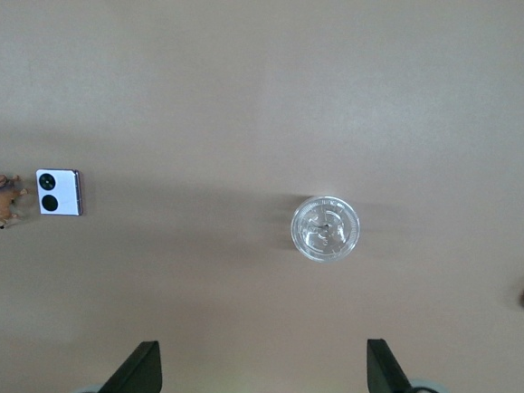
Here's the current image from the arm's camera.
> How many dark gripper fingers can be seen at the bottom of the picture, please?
Two gripper fingers.
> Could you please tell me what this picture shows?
It shows a plain, light-coloured surface seen from above, with a clear round glass container, a folded-looking phone with two camera lenses and part of a small brown figurine on it.
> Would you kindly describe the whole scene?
A camera looks down on a smooth beige surface that is mostly empty. A clear round glass item sits right of the middle, while a pale phone-like device and a small brown figurine are near the left edge. Two dark gripper fingers come into view at the bottom, and a bit of something dark shows at the right edge.
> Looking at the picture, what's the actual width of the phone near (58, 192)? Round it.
My estimate is 8 cm.
